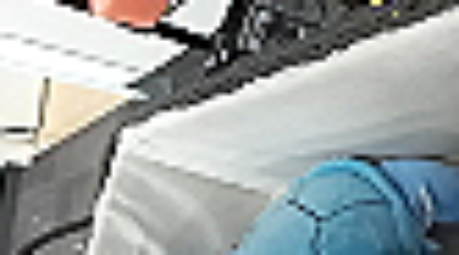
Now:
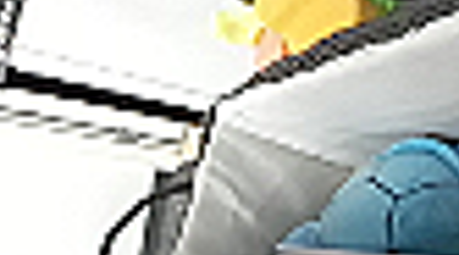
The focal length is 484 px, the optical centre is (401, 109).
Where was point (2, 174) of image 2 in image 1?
out of view
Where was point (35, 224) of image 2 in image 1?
out of view
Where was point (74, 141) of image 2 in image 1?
out of view
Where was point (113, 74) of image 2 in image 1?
out of view
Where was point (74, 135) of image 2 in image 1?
out of view
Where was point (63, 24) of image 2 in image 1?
out of view
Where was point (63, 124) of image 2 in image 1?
out of view
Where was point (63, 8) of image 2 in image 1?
out of view
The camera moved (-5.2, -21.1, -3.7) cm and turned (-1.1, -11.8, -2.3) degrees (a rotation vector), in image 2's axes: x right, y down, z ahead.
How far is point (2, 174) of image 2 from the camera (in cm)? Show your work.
Same point in image 1: out of view, so can't triangulate
Depth by eye ~ 251.5 cm
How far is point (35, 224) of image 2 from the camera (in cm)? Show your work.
Same point in image 1: out of view, so can't triangulate
Depth by eye ~ 260.6 cm
